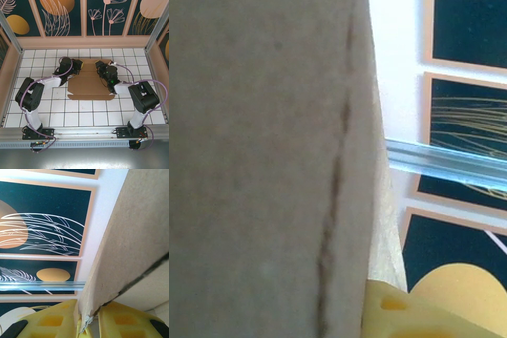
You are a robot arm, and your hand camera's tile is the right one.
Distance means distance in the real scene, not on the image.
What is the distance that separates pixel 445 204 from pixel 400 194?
0.083 meters

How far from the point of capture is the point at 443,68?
531mm

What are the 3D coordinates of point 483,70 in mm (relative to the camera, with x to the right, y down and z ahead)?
(182, -123, 510)

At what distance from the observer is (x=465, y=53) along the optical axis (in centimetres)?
49.3

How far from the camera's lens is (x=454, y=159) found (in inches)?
29.18

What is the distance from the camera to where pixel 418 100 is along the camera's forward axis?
61.9cm

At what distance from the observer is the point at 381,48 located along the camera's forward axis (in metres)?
0.529

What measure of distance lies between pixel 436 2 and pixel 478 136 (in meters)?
0.290

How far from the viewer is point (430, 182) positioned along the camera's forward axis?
76.2 centimetres

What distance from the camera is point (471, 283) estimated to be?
686 millimetres

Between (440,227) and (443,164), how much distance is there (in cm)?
11.3

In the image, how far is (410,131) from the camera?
0.721 m

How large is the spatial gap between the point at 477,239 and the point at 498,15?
409 millimetres

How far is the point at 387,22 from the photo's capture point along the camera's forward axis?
18.87 inches

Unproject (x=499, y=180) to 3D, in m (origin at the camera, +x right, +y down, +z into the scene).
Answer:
(0.282, 0.021, 0.722)

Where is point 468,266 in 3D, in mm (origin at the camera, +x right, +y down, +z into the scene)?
(219, 162, 697)
